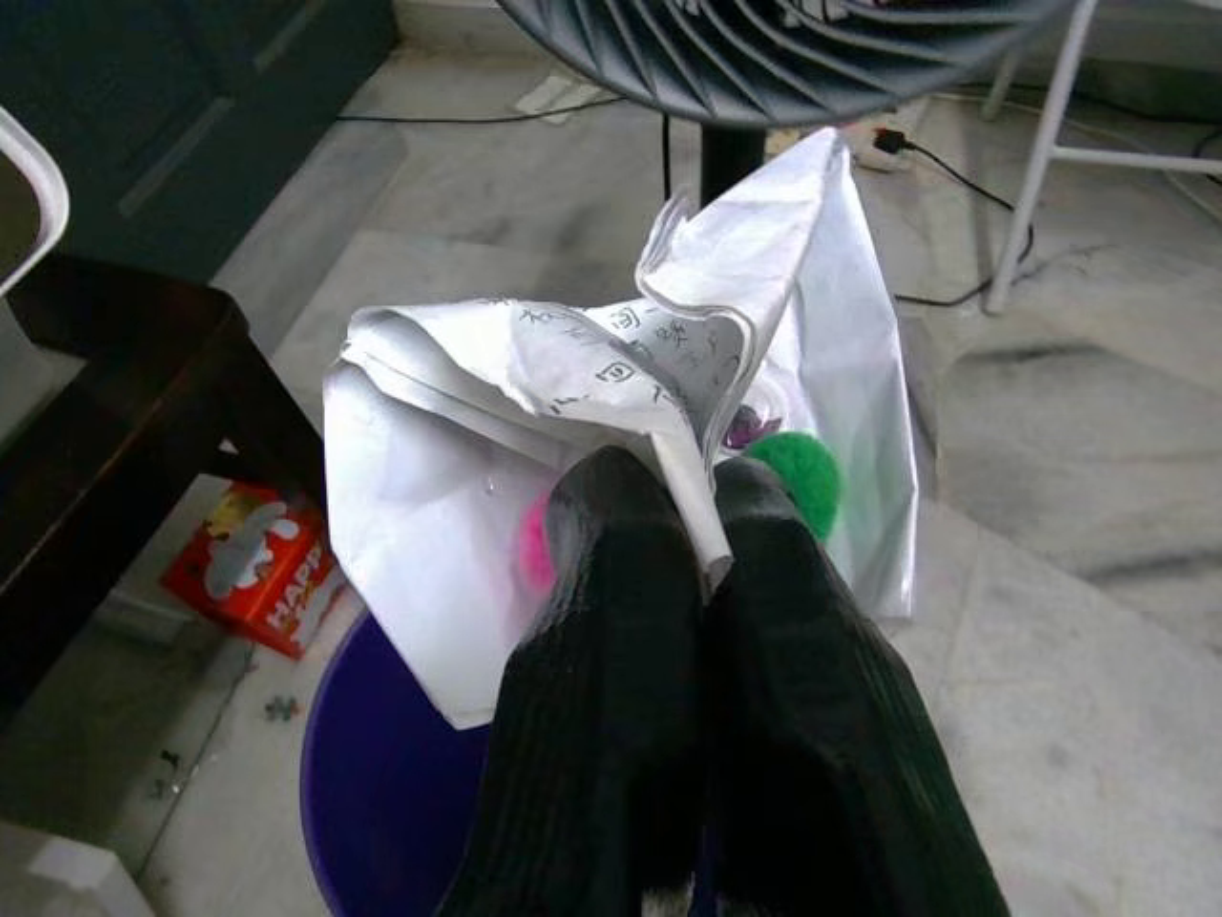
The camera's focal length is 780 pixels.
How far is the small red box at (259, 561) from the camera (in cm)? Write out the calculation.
True span ≈ 14.5 cm
Opposite edges: (203, 524), (328, 608)
Span in pixels = √((328 - 203)² + (608 - 524)²) = 151 px
Distance from the camera = focal length × true span / span in pixels = 780 × 14.5 / 151 = 74.9 cm
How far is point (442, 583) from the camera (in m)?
0.117
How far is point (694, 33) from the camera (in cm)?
27.3
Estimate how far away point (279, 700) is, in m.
0.776
